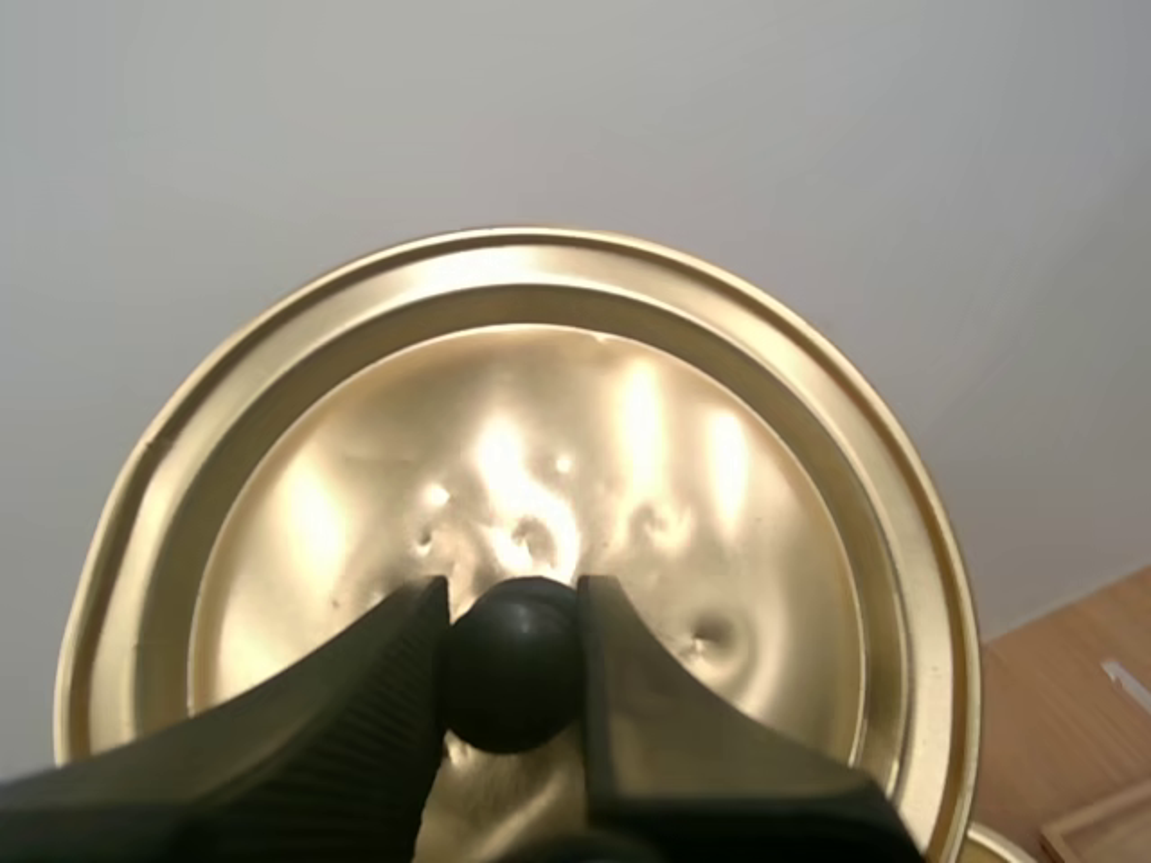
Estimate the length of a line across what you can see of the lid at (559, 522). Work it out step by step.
Real span ≈ 16.3 cm
Opposite edges: (124, 472), (961, 569)
Apparent span = √((961 - 124)² + (569 - 472)²) = 843 px
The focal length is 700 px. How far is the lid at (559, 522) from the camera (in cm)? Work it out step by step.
Depth = focal length × real span / apparent span = 700 × 16.3 / 843 = 13.5 cm
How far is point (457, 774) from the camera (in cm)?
12.6
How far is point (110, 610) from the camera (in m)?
0.136
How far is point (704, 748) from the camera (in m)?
0.063
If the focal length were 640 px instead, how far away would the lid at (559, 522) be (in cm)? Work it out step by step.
Depth = focal length × real span / apparent span = 640 × 16.3 / 843 = 12.4 cm
